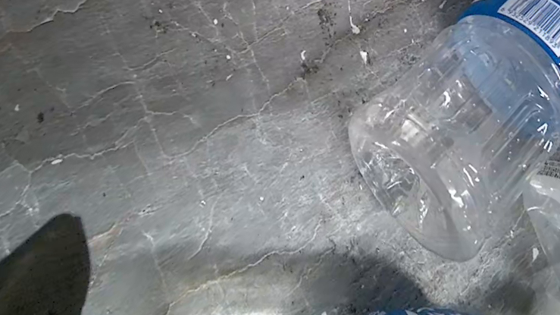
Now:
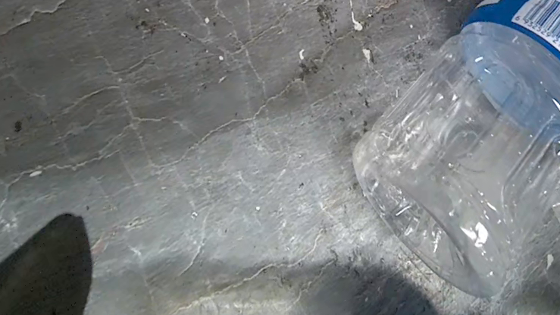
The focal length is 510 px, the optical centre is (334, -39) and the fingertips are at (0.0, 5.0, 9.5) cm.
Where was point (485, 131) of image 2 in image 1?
[471, 120]
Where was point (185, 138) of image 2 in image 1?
[194, 131]
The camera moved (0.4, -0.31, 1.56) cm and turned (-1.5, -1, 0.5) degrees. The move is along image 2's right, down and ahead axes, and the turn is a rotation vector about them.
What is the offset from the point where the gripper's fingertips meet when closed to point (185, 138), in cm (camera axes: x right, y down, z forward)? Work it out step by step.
Same point in image 1: (194, 131)
Lens distortion: small
Without the rotation = (194, 131) rotated by (1.5, 1, -0.5) degrees = (206, 117)
Disparity in x = 206 − 185 = 21 px
Pixels from centre = 206 − 334 = -128 px
Depth = (focal length × move right − pixels from centre × move ahead) / disparity = (510 × 0.4 − (-128) × 1.56) / 21 = (204 − (-199.68)) / 21 = 403.68 / 21 = 19.2 cm
Right of the camera ≈ -5.6 cm
Down from the camera ≈ 6.2 cm
From the fingertips = (right, down, depth) − fingertips = (-5.6, 6.2, 19.2) − (0.0, 5.0, 9.5) = (-5.6, 1.2, 9.7) cm
Would the fingertips close on that exact spot? no
